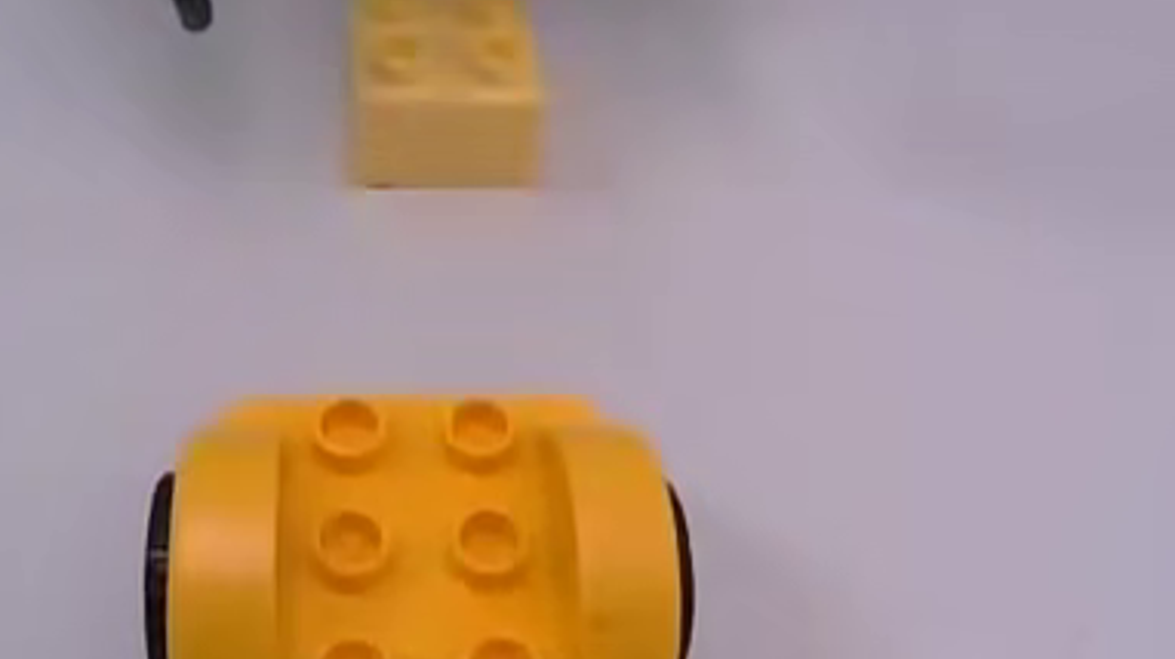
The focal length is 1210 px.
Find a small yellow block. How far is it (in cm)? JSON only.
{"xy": [447, 100], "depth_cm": 19.9}
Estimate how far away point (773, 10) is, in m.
0.252
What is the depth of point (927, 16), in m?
0.255
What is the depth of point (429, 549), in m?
0.142
